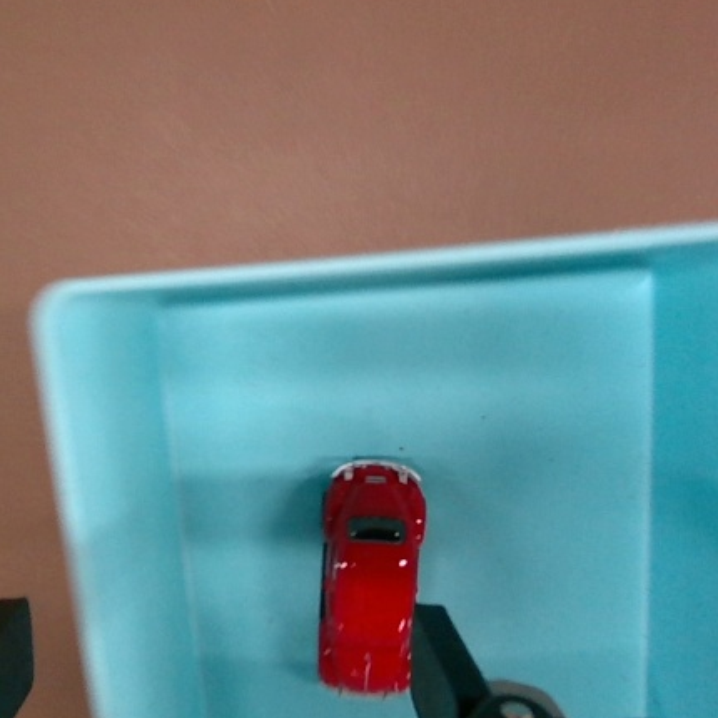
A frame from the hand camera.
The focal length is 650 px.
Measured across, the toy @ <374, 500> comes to 3.8 cm.
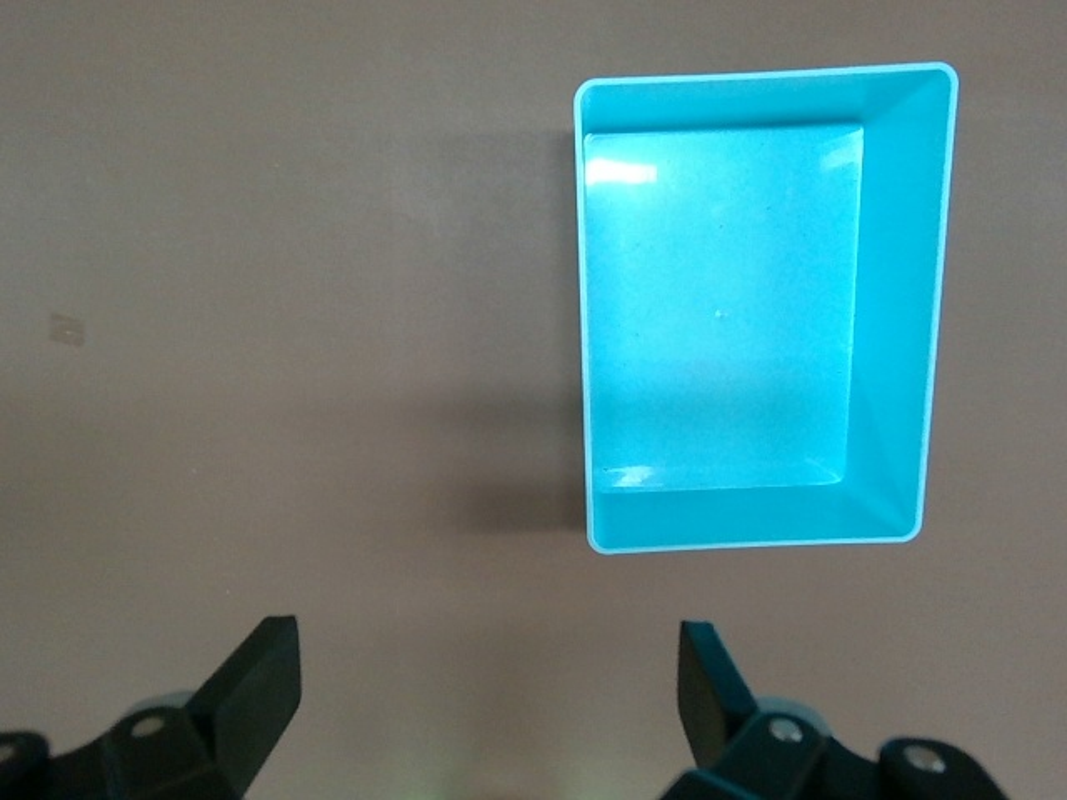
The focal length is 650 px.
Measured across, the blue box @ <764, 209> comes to 25.4 cm.
